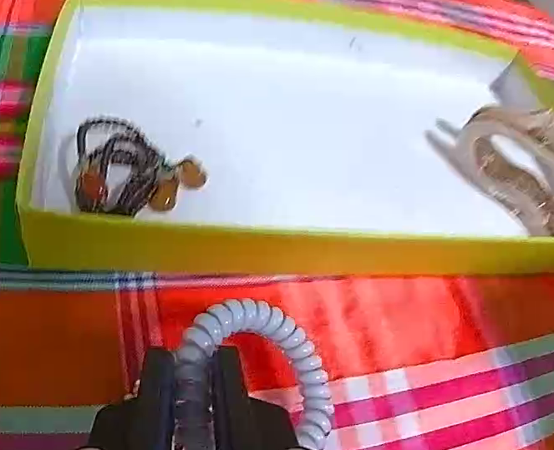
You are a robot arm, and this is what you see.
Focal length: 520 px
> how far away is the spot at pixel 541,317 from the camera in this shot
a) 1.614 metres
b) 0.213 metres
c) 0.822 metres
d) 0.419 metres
b)
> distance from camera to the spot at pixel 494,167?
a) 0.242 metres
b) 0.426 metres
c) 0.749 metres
a)
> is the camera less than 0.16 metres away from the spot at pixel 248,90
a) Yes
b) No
b)
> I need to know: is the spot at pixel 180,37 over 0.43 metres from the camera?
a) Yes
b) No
b)
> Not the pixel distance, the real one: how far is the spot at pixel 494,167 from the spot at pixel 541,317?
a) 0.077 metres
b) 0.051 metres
a)
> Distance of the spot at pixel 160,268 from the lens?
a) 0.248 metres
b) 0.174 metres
b)
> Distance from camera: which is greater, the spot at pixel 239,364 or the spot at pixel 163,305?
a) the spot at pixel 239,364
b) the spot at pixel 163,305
b)
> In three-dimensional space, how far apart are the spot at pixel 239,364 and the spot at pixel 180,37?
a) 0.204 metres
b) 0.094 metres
a)
